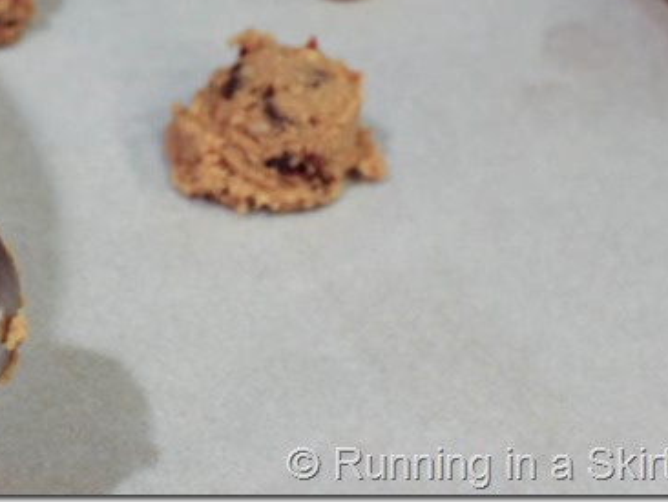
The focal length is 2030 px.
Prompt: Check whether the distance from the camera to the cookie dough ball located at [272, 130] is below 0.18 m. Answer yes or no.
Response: no

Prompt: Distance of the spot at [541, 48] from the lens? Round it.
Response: 0.47 m

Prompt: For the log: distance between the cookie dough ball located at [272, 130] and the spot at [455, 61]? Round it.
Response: 0.06 m

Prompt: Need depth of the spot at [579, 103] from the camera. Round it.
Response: 0.45 m

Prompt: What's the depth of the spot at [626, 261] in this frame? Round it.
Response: 0.41 m

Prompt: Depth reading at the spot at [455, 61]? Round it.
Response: 0.46 m

